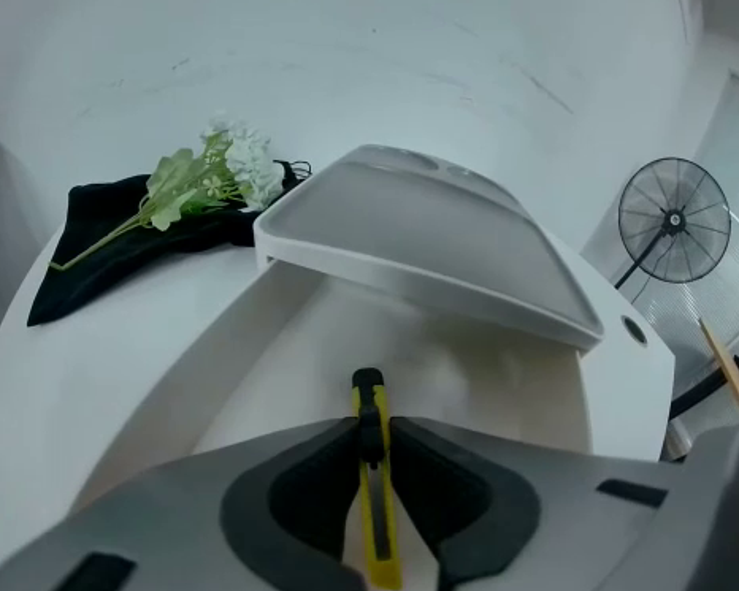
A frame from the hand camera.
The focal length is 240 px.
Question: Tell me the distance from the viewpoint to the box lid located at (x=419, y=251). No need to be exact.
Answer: 0.11 metres.

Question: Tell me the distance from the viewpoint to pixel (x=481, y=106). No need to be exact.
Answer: 0.42 metres.

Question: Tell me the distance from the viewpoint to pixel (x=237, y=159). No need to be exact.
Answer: 0.19 metres.

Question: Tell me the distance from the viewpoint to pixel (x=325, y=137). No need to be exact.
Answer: 0.36 metres.

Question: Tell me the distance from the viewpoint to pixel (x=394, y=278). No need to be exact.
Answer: 0.10 metres.

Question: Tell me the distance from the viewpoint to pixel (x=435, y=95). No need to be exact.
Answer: 0.38 metres.

